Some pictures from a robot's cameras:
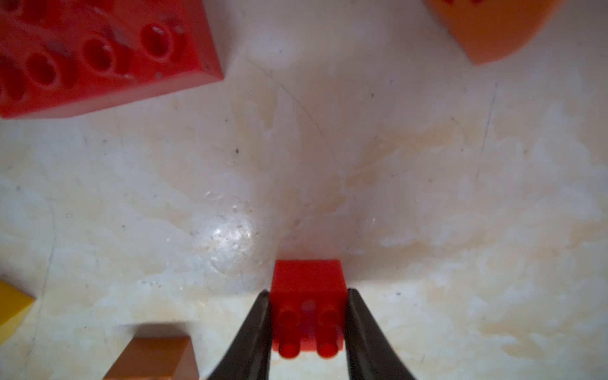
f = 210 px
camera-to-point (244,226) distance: 0.100 meters
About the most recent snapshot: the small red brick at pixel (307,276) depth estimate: 0.092 meters
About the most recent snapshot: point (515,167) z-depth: 0.096 meters
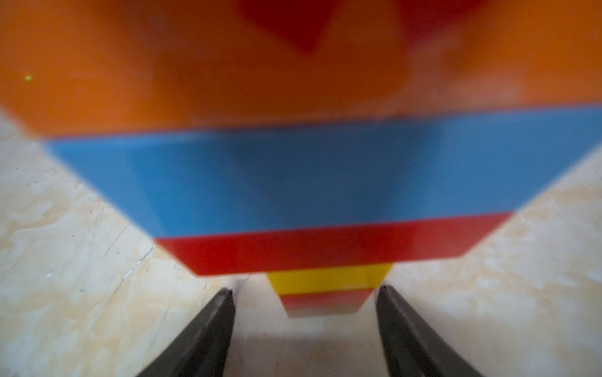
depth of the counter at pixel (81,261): 0.116 meters
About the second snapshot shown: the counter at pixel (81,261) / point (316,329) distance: 0.132 meters
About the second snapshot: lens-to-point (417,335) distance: 0.070 meters
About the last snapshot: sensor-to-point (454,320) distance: 0.097 meters
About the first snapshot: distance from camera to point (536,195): 0.101 meters
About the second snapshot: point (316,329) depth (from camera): 0.097 meters
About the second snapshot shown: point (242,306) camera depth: 0.102 meters
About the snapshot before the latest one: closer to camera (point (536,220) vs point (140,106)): Point (140,106)
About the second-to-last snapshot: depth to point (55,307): 0.109 meters
